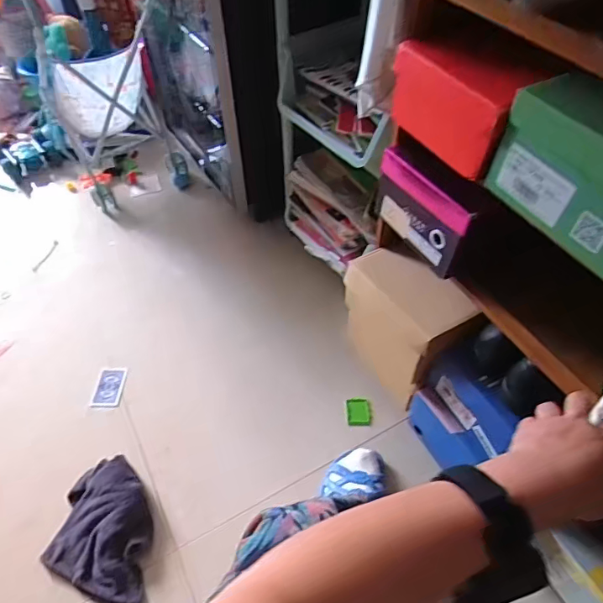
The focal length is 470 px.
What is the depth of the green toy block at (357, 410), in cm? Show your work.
Edge pixels: (359, 397), (359, 426)
True span ~ 5.8 cm
Span in pixels = 426 - 397 = 29 px
Distance = focal length * true span / span in pixels = 470 * 5.8 / 29 = 94.0 cm
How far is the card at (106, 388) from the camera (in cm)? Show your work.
Edge pixels: (114, 368), (103, 408)
True span ~ 8.7 cm
Span in pixels = sqrt((114 - 103)**2 + (408 - 368)**2) = 41 px
Distance = focal length * true span / span in pixels = 470 * 8.7 / 41 = 99.7 cm
